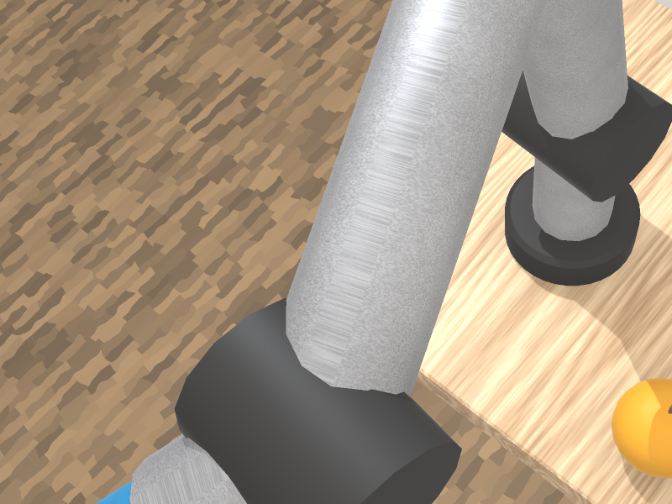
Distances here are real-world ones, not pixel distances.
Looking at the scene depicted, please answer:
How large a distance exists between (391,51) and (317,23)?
5.578 ft

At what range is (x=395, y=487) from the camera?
316 millimetres

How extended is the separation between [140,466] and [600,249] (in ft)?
1.341

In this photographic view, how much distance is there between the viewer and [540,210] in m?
0.664

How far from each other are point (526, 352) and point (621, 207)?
0.128m

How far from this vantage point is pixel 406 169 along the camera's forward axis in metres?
0.331

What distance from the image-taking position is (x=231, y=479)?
33.3 centimetres

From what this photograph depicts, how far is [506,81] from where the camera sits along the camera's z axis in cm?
34.4

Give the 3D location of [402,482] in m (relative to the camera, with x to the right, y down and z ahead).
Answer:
(0.023, 0.079, 0.318)

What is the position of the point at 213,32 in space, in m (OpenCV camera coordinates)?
(-0.268, -0.482, 2.027)

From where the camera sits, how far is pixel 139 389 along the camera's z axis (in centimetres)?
162.4

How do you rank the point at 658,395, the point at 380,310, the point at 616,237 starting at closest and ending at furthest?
1. the point at 380,310
2. the point at 658,395
3. the point at 616,237

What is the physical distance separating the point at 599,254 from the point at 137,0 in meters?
1.690

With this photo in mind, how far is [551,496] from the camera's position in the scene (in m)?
1.424

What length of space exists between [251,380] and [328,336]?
0.032m

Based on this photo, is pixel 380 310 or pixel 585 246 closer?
pixel 380 310

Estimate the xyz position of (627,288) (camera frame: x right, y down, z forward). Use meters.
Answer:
(0.216, 0.027, 0.684)

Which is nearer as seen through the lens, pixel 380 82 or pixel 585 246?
pixel 380 82

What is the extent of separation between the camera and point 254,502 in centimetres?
32.6

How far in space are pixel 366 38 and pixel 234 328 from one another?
5.518 ft

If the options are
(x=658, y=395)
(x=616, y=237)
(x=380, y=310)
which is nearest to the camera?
(x=380, y=310)

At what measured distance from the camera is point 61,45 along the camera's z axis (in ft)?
6.821

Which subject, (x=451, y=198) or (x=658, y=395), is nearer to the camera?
(x=451, y=198)
